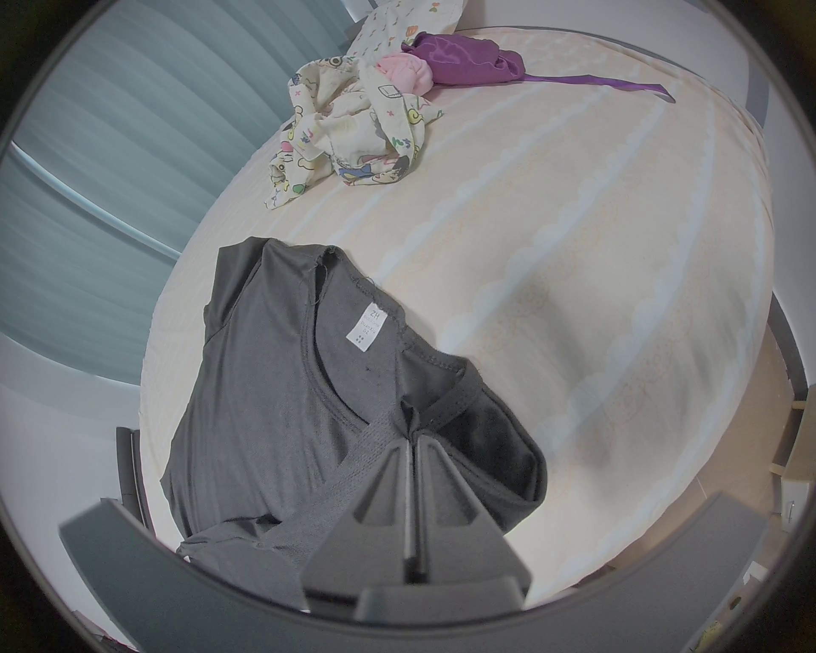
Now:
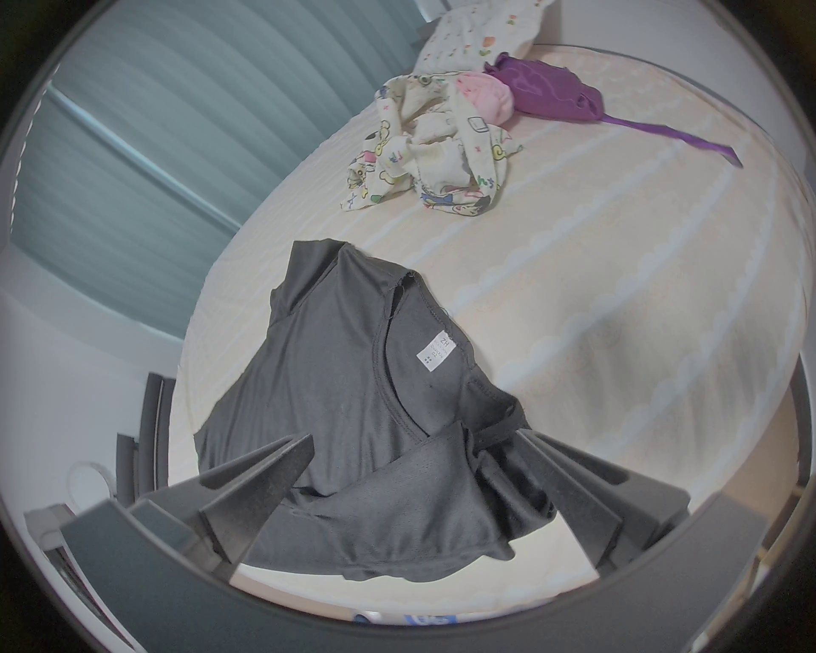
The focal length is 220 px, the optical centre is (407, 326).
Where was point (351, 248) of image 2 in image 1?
[274, 242]
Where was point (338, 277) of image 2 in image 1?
[263, 275]
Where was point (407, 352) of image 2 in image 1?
[337, 336]
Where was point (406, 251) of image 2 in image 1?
[328, 232]
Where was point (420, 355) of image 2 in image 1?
[350, 335]
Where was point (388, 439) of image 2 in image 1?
[331, 441]
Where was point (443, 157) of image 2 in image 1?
[356, 128]
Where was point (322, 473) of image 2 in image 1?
[275, 496]
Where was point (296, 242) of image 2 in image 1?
[221, 249]
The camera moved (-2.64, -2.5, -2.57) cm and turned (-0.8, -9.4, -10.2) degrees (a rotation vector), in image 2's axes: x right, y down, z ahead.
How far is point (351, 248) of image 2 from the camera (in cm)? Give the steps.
Match in image 1: (274, 242)
Lens distortion: too large to triangulate
Depth by eye ≈ 27.0 cm
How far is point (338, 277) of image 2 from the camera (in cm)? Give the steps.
Match in image 1: (263, 275)
Lens distortion: too large to triangulate
Depth by eye ≈ 26.9 cm
